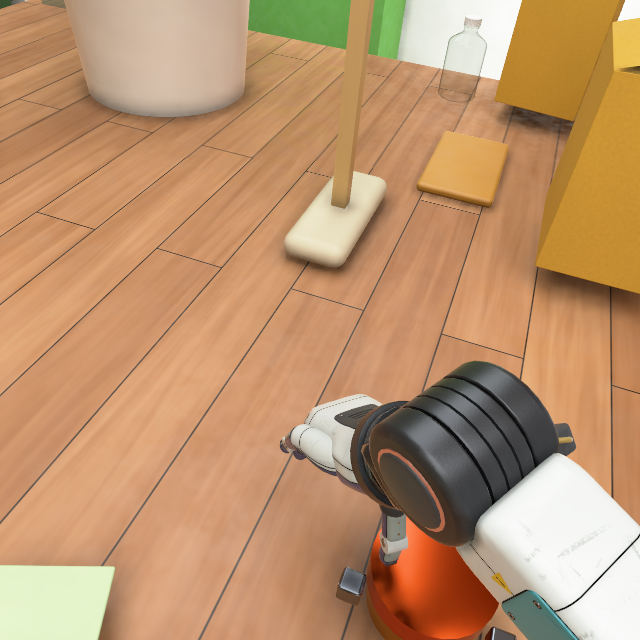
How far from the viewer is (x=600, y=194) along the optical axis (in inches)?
28.90

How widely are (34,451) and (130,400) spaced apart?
0.357 feet

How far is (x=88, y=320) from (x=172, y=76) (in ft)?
2.086

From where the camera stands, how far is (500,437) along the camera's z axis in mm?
264

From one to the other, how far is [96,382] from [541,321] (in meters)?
0.593

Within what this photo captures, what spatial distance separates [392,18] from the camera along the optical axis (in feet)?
8.851

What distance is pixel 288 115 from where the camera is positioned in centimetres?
126.4

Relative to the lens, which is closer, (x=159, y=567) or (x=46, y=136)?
(x=159, y=567)

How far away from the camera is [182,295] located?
2.606 feet

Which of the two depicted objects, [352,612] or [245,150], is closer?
[352,612]

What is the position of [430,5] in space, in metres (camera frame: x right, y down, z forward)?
(0.542, -1.544, 2.822)

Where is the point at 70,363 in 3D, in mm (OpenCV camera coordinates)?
(-299, 52, 688)

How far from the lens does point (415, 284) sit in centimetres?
85.1

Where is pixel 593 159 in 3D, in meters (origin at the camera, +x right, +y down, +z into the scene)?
(0.338, -0.199, 0.711)

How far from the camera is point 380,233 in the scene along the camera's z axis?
0.945 metres

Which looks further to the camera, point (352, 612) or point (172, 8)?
point (172, 8)

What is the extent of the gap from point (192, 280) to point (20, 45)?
1.075 metres

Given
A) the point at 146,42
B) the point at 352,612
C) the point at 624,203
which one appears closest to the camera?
the point at 352,612

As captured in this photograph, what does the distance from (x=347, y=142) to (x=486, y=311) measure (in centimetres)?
31.8

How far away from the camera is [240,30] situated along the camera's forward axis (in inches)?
47.23

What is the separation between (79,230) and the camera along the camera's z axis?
889mm

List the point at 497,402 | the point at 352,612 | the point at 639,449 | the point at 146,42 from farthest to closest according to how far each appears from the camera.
the point at 146,42, the point at 639,449, the point at 352,612, the point at 497,402

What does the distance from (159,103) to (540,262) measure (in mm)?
826
